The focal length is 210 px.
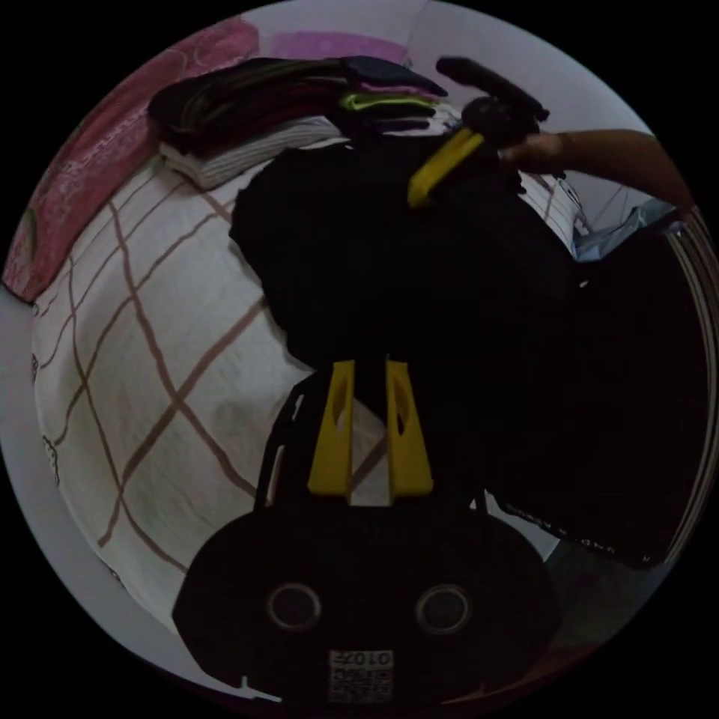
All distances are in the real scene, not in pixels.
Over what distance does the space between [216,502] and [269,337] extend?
21.7 cm

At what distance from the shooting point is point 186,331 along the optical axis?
8.42 inches

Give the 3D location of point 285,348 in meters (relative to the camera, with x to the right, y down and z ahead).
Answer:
(-0.091, -0.021, 0.236)

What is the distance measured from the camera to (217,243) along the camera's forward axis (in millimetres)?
242

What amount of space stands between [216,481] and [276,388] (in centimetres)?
14.1

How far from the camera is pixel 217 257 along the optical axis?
0.239 m

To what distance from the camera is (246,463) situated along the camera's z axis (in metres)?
0.204

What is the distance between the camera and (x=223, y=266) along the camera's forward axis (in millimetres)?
239

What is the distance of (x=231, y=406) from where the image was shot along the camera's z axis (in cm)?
21.2

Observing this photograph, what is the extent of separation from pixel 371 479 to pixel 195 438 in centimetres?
21.8

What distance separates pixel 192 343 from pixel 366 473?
10.60 inches

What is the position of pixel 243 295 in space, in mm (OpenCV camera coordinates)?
(-154, -92, 237)

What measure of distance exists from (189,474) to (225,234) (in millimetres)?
347

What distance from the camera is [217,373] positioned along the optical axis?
21.4 centimetres

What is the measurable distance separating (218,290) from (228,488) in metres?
0.252

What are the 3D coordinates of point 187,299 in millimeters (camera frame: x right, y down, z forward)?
(-243, -93, 221)

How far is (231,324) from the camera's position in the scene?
0.228m

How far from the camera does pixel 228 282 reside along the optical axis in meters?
0.236
